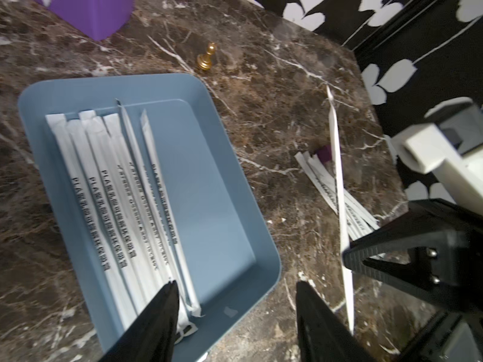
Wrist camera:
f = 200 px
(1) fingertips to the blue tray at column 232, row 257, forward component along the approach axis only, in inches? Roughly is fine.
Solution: I'd say 5 in.
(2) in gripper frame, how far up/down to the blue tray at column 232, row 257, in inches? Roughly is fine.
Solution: It's 5 in down.
